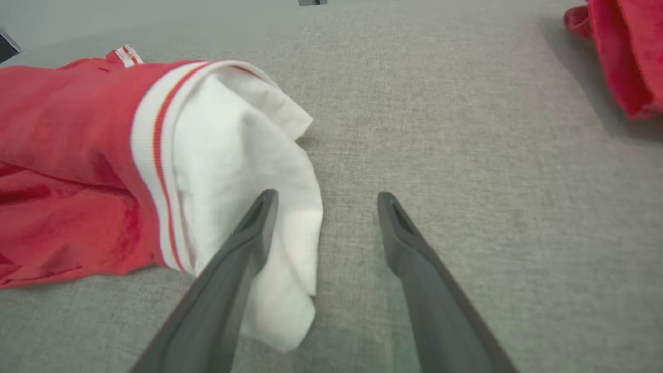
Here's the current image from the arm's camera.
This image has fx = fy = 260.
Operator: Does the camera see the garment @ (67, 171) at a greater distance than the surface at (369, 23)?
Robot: No.
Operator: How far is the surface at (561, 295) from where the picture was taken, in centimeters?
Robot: 9.1 centimeters.
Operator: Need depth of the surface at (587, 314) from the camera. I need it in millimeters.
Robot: 87 millimeters.
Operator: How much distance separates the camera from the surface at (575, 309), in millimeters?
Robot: 89 millimeters.
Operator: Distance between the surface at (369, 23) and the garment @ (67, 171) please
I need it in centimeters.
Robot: 24.2 centimeters.
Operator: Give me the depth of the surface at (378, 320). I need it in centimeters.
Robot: 9.6 centimeters.
